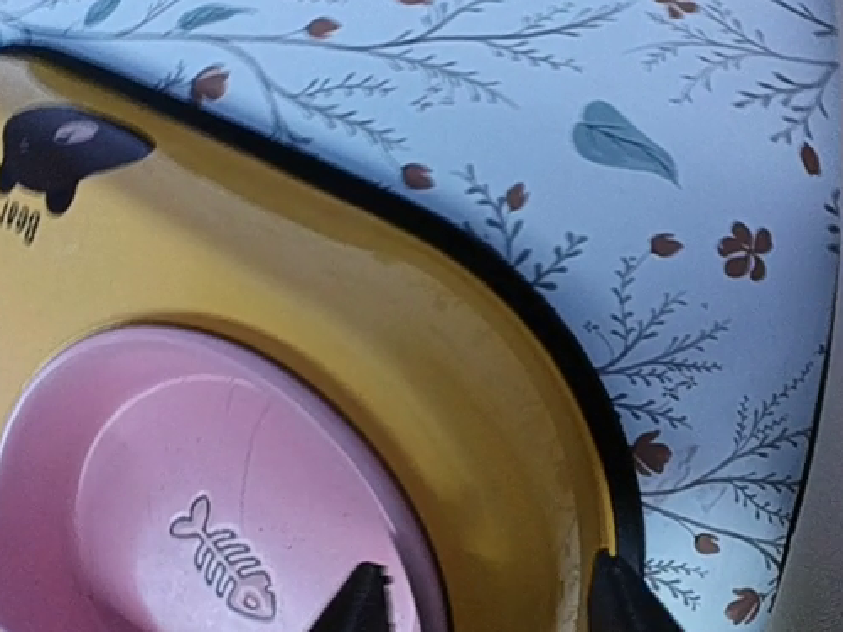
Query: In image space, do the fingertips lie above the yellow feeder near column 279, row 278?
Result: No.
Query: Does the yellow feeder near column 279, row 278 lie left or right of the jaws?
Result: Left, as far as I can tell.
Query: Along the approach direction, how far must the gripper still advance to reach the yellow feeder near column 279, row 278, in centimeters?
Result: That'd be 4.1 cm.
